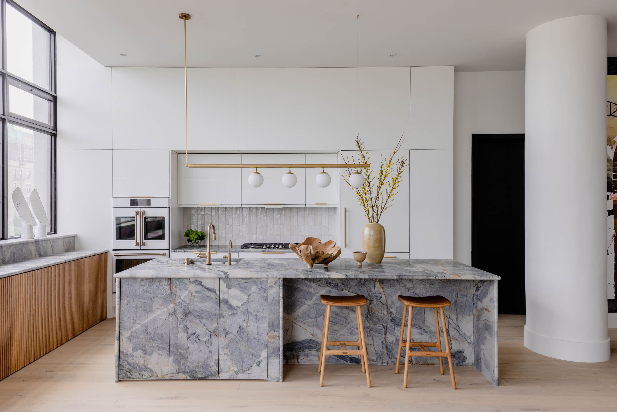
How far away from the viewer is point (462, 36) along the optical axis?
12.3ft

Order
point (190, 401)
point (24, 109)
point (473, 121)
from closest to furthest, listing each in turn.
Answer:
1. point (190, 401)
2. point (24, 109)
3. point (473, 121)

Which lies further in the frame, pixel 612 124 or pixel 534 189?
pixel 612 124

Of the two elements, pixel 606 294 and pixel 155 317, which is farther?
pixel 606 294

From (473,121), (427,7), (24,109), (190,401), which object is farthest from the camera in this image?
(473,121)

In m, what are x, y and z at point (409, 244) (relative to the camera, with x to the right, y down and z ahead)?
(1.22, 0.47, 4.50)

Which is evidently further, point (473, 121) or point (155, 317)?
point (473, 121)

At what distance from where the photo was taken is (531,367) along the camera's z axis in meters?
3.16

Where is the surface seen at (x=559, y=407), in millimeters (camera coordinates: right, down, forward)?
(1702, 1361, 2531)

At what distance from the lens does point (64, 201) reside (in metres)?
4.53

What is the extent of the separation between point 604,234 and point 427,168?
5.99 feet

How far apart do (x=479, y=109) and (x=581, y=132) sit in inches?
62.8

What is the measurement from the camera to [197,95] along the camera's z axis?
4566 mm

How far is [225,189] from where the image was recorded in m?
4.81

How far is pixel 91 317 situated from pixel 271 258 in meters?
2.15

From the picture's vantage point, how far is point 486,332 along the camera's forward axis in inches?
115

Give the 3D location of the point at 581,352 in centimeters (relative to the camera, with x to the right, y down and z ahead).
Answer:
(241, 129, 329)

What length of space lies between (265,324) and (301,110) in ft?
8.82

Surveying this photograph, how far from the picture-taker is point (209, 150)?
4.70 meters

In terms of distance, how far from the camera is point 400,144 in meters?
4.51

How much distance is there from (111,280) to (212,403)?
2.69 m

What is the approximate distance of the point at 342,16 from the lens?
3.34 m

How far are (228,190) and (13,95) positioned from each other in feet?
7.98
